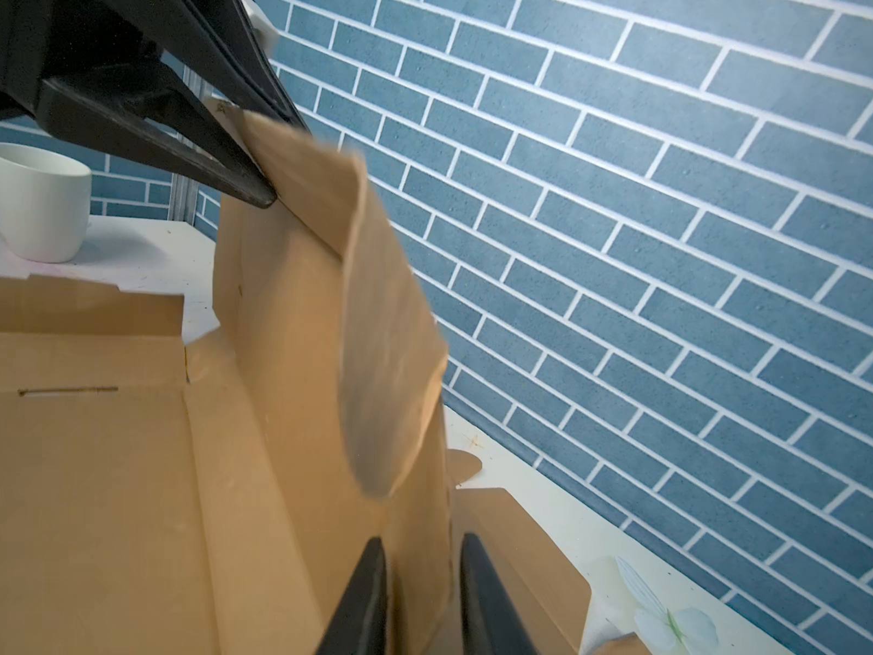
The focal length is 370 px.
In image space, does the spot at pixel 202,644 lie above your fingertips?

Nope.

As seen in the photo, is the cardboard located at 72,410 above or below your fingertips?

The cardboard located at 72,410 appears above the fingertips in the photo.

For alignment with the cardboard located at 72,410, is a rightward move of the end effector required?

nope

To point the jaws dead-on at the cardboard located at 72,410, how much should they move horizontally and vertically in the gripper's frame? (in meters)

It's 0.24 meters left and 0.07 meters down.

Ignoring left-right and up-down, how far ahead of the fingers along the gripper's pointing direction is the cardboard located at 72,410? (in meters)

That'd be 0.15 meters.

